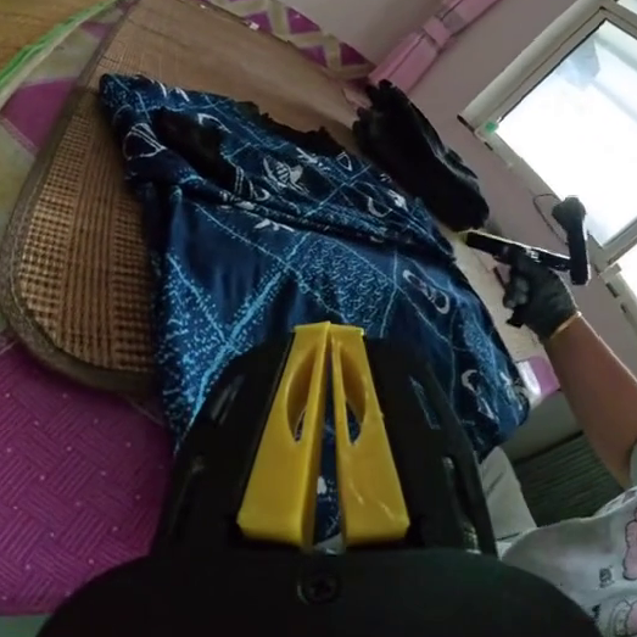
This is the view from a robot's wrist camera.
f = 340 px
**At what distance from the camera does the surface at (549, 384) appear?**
Maybe 25.9 in.

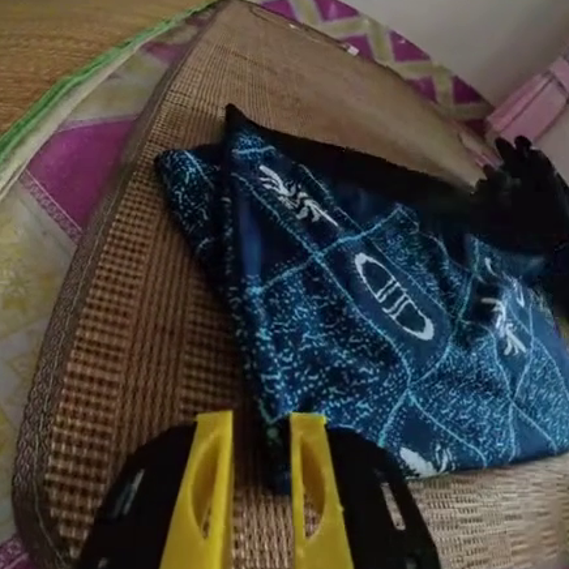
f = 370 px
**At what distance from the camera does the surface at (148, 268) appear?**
Maybe 8.3 in.

